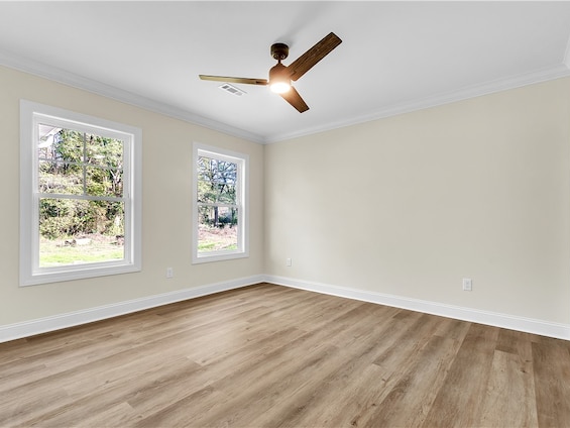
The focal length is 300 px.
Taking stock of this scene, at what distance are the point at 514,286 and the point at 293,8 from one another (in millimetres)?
3382

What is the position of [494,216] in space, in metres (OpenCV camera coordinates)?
(2.28, 0.03, 3.29)

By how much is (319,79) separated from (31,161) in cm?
300

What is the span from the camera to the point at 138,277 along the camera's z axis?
147 inches

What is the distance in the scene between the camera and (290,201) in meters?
5.16

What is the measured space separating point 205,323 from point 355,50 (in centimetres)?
307

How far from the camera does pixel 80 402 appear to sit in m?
1.85

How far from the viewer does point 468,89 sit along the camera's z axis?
342 centimetres

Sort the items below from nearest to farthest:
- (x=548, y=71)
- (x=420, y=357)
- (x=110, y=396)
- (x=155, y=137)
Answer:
(x=110, y=396) < (x=420, y=357) < (x=548, y=71) < (x=155, y=137)

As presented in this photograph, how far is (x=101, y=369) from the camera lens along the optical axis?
2.24m

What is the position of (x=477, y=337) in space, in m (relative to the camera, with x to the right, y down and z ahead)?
(1.86, 1.19, 2.93)

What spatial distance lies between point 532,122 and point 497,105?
0.38 meters

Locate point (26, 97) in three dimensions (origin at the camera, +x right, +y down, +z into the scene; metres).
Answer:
(-2.50, -1.13, 2.90)

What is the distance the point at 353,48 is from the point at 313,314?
111 inches

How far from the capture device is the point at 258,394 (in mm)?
1962

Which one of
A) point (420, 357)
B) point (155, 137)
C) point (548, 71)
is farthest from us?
point (155, 137)

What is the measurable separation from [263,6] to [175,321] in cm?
309

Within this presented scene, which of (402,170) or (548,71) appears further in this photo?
(402,170)

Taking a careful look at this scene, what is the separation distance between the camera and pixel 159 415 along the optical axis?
174cm

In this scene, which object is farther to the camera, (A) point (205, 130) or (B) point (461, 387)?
(A) point (205, 130)

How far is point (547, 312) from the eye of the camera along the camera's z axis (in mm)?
2999

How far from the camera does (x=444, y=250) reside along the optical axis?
361 centimetres

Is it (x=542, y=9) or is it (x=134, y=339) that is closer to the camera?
(x=542, y=9)
